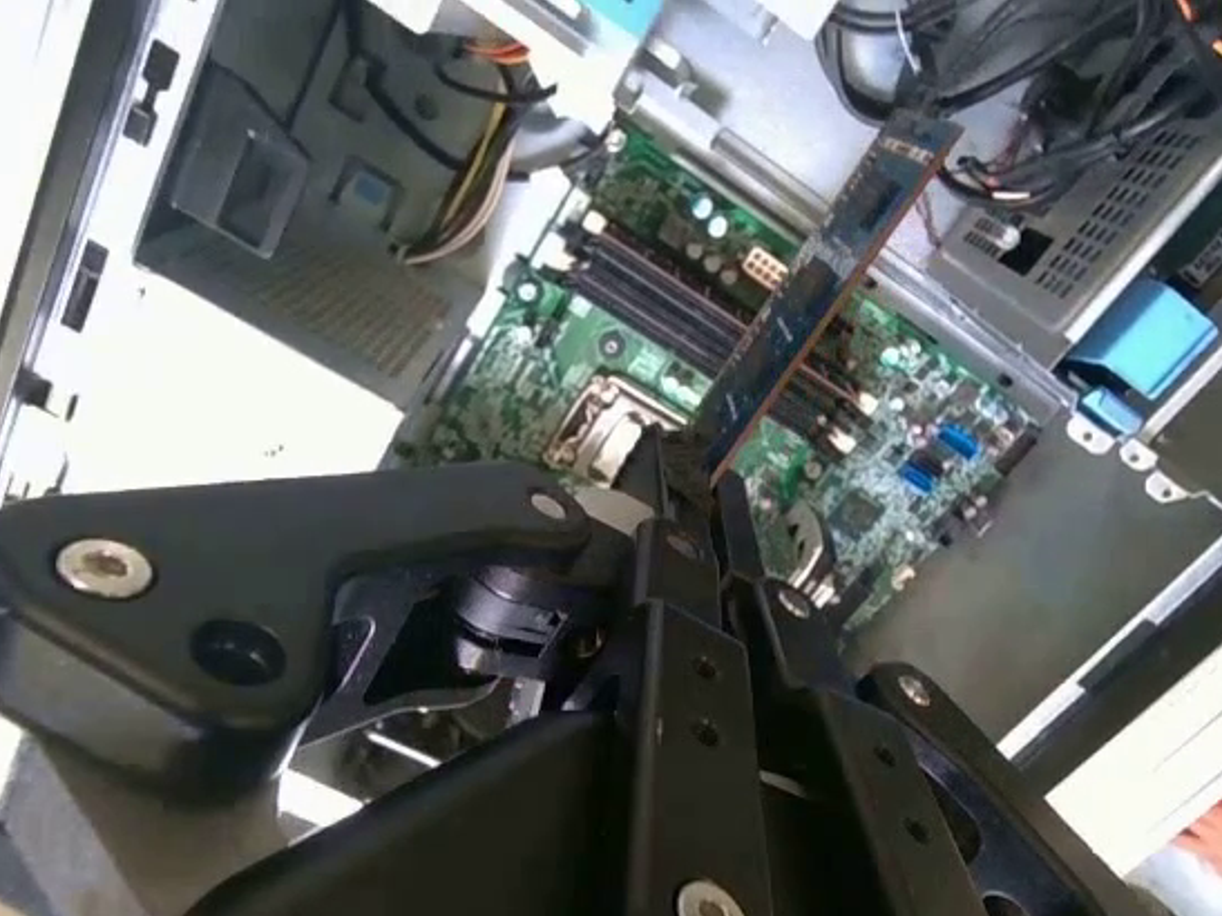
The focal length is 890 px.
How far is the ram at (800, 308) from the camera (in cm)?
14.6
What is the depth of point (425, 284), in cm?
35.6
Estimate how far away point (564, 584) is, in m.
0.107
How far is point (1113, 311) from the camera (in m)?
0.261
